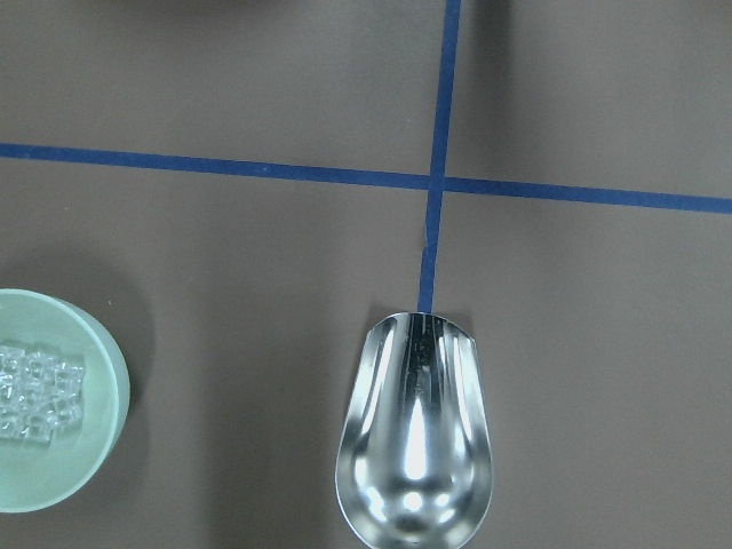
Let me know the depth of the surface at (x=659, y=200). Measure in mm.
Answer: 356
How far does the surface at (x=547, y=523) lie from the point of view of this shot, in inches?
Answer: 14.2
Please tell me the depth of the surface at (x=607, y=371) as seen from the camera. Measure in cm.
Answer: 35.8
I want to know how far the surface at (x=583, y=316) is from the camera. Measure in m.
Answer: 0.359
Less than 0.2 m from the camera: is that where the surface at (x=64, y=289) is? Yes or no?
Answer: No
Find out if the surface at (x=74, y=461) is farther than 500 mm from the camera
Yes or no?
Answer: No
